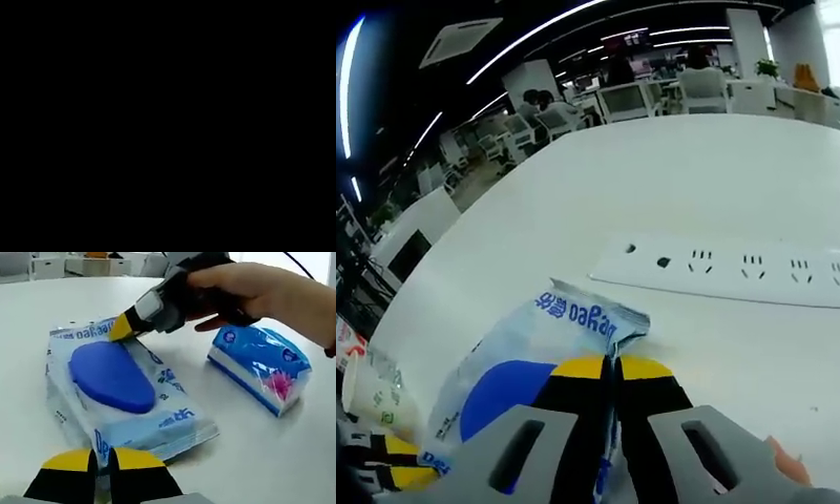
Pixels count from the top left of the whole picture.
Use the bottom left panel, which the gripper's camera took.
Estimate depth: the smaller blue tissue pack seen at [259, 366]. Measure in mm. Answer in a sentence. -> I'd say 243 mm.
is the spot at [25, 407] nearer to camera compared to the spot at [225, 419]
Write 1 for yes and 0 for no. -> 1
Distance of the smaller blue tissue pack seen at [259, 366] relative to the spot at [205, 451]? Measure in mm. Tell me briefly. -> 136 mm or so.
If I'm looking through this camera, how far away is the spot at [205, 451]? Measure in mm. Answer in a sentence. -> Its depth is about 163 mm.
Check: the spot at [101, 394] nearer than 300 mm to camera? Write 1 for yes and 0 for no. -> 1
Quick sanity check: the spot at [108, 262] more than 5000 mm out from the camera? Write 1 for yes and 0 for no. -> 0
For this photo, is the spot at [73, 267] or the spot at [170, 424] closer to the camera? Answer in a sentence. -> The spot at [170, 424] is closer to the camera.
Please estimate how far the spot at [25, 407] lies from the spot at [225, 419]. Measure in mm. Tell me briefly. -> About 190 mm apart.
